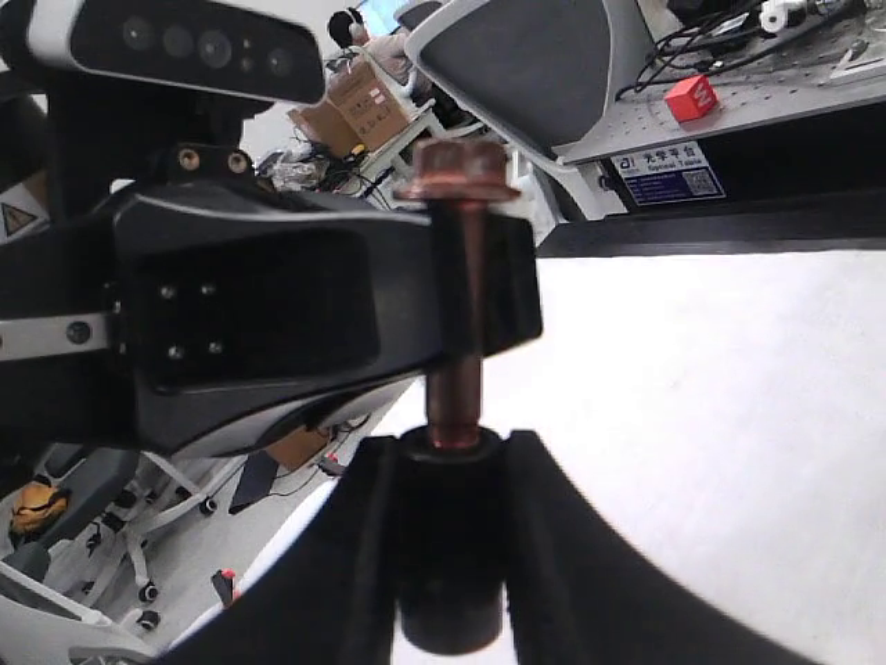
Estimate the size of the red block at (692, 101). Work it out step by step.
Physical span ≈ 4.1 cm
Edge pixels: (682, 81), (701, 118)
Apparent span = sqrt((701 - 682)^2 + (118 - 81)^2) = 42 px
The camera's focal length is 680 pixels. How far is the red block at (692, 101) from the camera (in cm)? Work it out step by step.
Distance from the camera = focal length * physical span / apparent span = 680 * 4.1 / 42 = 66.4 cm
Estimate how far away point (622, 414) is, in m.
0.484
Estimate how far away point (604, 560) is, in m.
0.083
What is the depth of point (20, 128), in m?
0.211
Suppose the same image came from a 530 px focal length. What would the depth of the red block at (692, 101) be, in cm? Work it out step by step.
Distance from the camera = focal length * physical span / apparent span = 530 * 4.1 / 42 = 51.7 cm
